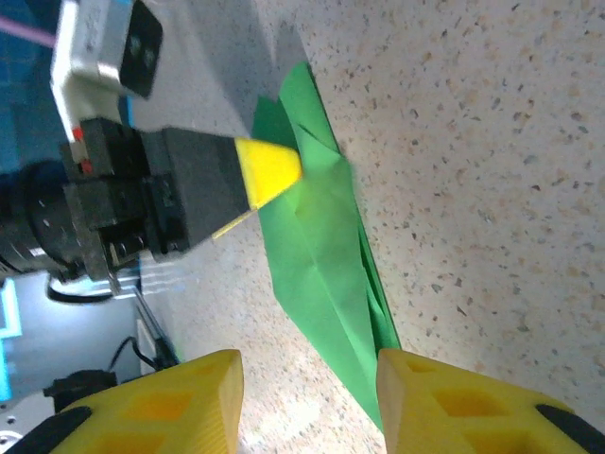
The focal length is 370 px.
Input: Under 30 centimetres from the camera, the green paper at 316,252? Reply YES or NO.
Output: YES
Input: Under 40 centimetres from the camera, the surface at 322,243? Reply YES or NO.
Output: YES
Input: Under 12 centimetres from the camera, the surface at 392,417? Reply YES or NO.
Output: YES
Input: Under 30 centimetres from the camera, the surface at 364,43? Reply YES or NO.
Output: YES
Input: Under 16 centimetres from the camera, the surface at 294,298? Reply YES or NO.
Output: NO
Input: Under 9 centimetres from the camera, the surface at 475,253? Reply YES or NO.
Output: NO
